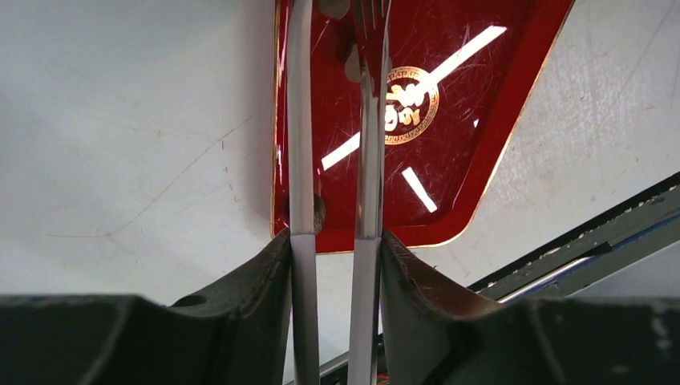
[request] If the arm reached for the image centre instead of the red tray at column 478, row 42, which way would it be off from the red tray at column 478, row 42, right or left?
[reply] left
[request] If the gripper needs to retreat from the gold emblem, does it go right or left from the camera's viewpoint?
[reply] left
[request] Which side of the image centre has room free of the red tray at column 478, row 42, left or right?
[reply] left
